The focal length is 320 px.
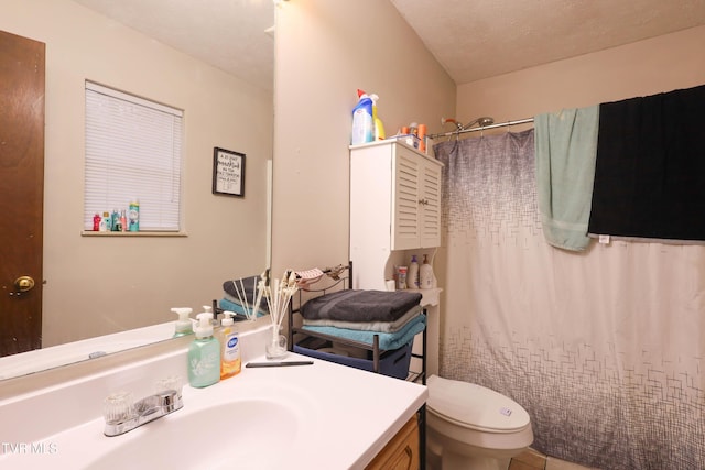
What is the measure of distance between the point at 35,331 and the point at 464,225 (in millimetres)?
1939

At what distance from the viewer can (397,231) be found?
1259 millimetres

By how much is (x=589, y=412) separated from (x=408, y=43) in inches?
88.4

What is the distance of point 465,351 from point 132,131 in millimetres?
1997

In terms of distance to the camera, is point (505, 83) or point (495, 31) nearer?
point (495, 31)

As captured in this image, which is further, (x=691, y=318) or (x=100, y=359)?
(x=691, y=318)

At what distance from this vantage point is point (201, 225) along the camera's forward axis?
854 millimetres

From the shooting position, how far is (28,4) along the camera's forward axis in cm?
58

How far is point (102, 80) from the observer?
2.20ft

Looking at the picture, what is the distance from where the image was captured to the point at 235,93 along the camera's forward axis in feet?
3.09

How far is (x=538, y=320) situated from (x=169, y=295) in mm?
1853

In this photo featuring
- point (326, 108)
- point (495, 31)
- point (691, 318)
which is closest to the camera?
point (326, 108)

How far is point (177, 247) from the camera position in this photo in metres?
0.80

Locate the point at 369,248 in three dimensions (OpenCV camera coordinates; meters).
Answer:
(0.07, 0.05, 1.29)

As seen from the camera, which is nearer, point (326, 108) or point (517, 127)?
point (326, 108)

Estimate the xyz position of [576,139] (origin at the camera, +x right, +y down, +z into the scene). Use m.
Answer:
(1.17, -0.50, 1.64)

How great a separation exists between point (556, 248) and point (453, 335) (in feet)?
2.62

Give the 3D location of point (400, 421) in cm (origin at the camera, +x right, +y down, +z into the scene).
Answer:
(10, 37, 64)

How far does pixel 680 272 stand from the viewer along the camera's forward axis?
1479 millimetres

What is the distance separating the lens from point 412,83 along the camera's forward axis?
187cm

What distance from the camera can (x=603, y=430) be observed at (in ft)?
5.35

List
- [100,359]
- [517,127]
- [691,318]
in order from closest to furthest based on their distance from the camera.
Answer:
[100,359] < [691,318] < [517,127]

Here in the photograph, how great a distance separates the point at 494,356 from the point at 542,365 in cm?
25
